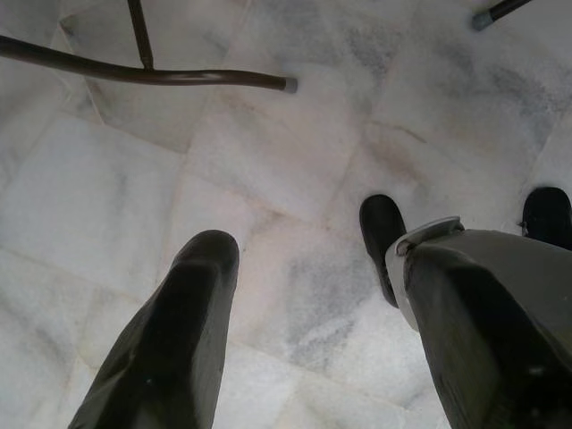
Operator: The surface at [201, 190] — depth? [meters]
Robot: 0.632 meters
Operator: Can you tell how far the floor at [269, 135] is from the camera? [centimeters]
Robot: 62.0 centimeters
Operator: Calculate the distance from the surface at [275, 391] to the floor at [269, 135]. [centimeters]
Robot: 44.8 centimeters
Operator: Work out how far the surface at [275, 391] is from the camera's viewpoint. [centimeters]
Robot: 64.0 centimeters
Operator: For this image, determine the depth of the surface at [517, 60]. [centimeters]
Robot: 58.3 centimeters
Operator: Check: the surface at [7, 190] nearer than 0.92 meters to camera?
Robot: yes
